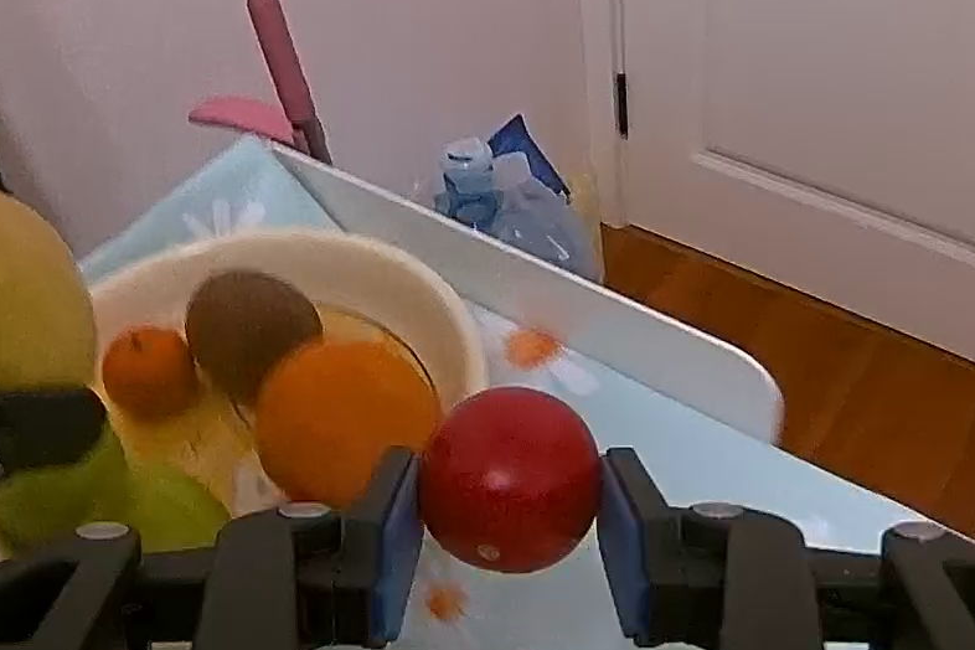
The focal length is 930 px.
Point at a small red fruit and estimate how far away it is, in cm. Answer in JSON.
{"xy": [510, 480], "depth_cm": 12.9}
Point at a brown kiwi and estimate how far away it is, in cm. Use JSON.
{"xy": [248, 333], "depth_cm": 34.1}
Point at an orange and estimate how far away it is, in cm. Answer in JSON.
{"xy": [349, 419], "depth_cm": 28.5}
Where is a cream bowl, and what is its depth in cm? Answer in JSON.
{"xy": [422, 295], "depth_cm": 35.7}
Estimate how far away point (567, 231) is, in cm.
104.0
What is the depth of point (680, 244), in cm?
158.4
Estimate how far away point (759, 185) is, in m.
1.378
